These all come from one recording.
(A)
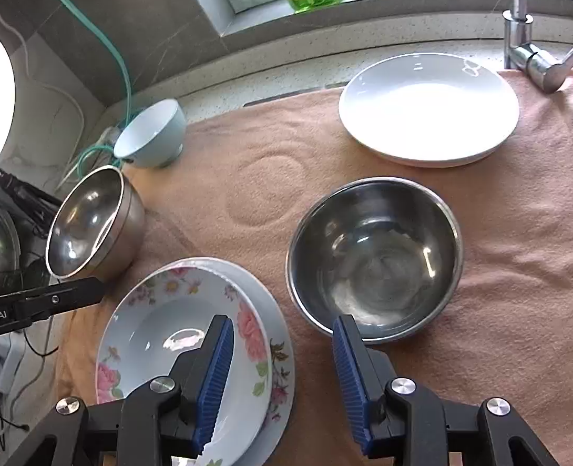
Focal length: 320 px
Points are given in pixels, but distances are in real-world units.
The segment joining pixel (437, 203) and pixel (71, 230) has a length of 40.2 centimeters.
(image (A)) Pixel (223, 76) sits 54.6 centimeters from the camera.
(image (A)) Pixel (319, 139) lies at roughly 33.0 centimeters from the camera.
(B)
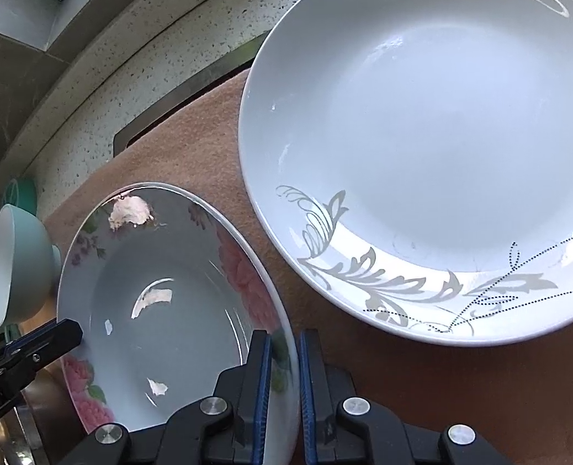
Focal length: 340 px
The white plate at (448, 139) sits 12.9 centimeters from the camera.
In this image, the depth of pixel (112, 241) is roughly 18.3 centimeters.
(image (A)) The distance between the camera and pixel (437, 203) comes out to 18.6 centimeters.
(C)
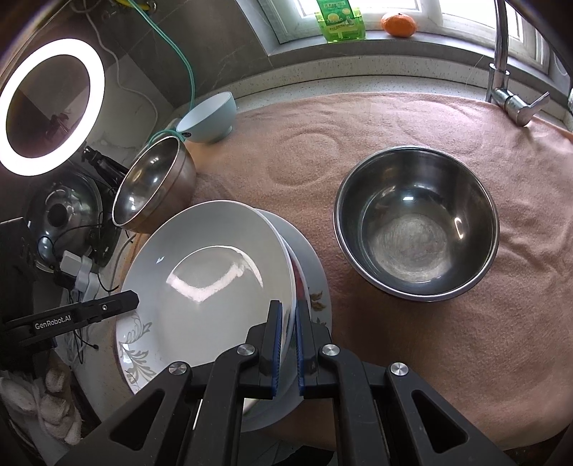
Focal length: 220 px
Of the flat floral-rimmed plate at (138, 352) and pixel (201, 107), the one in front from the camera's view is the flat floral-rimmed plate at (138, 352).
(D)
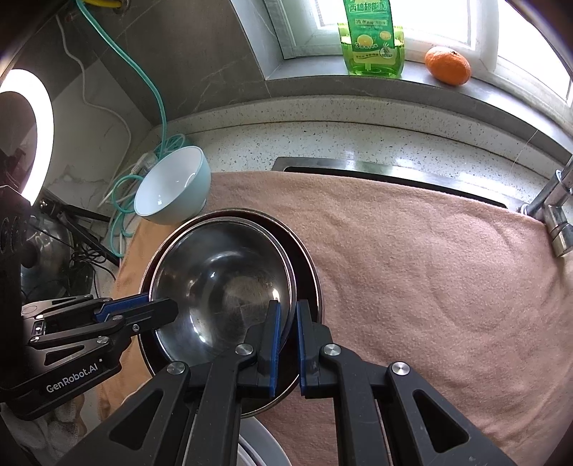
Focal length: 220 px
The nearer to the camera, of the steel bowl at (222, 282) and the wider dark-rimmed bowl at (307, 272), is the wider dark-rimmed bowl.
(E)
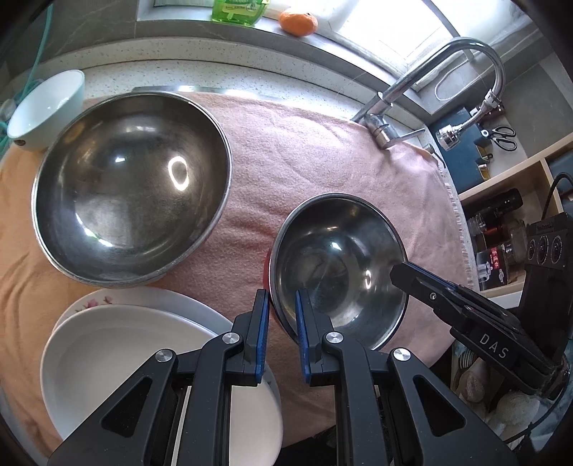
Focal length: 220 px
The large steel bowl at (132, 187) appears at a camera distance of 13.7 centimeters.
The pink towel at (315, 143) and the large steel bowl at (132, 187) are 22.7 centimeters apart.
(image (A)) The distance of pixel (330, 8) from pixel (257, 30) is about 12.8 centimeters.
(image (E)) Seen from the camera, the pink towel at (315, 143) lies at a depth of 27.4 centimeters.
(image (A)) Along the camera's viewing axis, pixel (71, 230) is 34.9 centimeters out.
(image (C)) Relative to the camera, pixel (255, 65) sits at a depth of 37.8 centimeters.
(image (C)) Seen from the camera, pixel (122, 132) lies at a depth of 39.9 centimeters.
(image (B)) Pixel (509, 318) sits 8.9 centimeters from the camera.
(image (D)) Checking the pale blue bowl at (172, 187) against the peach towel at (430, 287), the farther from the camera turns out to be the pale blue bowl.
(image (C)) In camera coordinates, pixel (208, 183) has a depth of 28.0 centimeters.
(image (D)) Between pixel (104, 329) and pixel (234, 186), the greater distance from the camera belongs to pixel (234, 186).
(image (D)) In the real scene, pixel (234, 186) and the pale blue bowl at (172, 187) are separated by 8.8 centimeters, point to point.
